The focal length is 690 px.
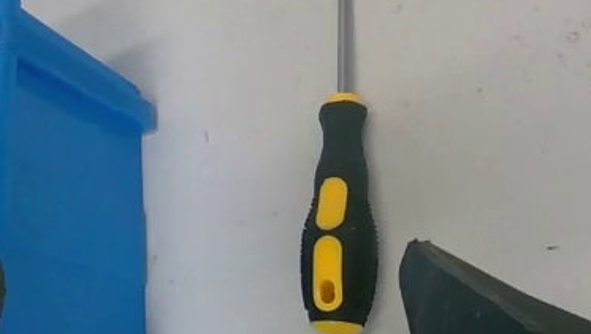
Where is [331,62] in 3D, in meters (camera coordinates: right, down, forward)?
(0.016, -0.049, 0.325)

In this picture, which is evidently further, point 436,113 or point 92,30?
point 92,30

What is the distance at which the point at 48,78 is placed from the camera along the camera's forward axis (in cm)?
29.3

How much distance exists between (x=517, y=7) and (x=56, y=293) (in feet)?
0.73

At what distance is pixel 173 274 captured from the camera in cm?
32.9

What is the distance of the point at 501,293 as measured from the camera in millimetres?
114

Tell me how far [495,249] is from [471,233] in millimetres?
11

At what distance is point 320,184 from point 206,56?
4.56 inches

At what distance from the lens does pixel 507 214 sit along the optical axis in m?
0.27

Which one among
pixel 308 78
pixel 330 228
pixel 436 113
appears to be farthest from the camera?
pixel 308 78

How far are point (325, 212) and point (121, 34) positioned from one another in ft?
0.63

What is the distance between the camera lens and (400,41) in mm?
313

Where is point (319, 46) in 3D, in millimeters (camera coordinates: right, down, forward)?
(10, -57, 330)

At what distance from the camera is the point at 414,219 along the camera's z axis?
0.941ft

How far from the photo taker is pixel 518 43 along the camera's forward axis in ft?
0.95

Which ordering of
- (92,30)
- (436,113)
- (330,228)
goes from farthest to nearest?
1. (92,30)
2. (436,113)
3. (330,228)

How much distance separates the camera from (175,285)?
327 mm

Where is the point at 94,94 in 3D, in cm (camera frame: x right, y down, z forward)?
(-9.7, -3.5, 32.0)

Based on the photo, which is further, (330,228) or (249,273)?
(249,273)

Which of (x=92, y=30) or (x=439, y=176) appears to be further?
(x=92, y=30)

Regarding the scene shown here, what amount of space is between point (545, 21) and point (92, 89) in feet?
0.66

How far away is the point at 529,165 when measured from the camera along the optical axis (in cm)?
27.4

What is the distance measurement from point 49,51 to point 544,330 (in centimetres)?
25.3
